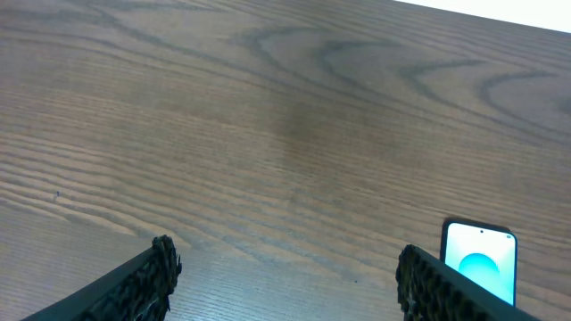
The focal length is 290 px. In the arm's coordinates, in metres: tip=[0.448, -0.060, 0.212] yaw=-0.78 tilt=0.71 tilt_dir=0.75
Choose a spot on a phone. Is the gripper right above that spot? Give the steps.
Phone: at (478, 244)
Spot straight below the gripper: (277, 243)
Error right in the image ~ 0.210 m
Error up in the image ~ 0.001 m
Image right, in the arm's axes = (cos(yaw), sin(yaw)) = (cos(-0.78), sin(-0.78)) = (0.711, -0.703)
Image up, in the arm's axes = (-sin(yaw), cos(yaw)) = (0.703, 0.711)
Move = error right * image right + error up * image up = 0.210 * (0.711, -0.703) + 0.001 * (0.703, 0.711) = (0.150, -0.147) m
Target = tip + move = (0.448, -0.060) + (0.150, -0.147) = (0.598, -0.207) m
Length of the move = sqrt(0.150**2 + (-0.147)**2) = 0.210 m
Lined up (within 0.02 m)? 0.210 >= 0.02, so no
